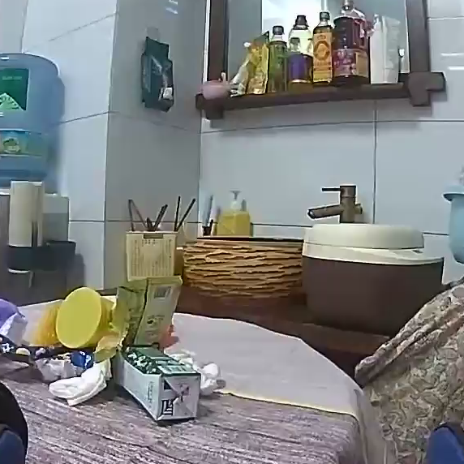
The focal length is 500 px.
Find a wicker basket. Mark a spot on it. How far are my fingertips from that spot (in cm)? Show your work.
Where the fingertips would meet: at (229, 422), depth ≈ 12.9 cm
Wicker basket: at (243, 267), depth ≈ 105.1 cm
Ahead = object depth - fingertip depth = 105.1 - 12.9 = 92.2 cm
Right of the fingertips ≈ 3.8 cm
Down from the fingertips ≈ -7.2 cm
Total distance = sqrt(ahead^2 + right^2 + down^2) = sqrt(92.2^2 + 3.8^2 + (-7.2)^2) = 92.6 cm
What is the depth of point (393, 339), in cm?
81.0
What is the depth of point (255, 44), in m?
1.365
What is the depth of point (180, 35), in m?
1.459
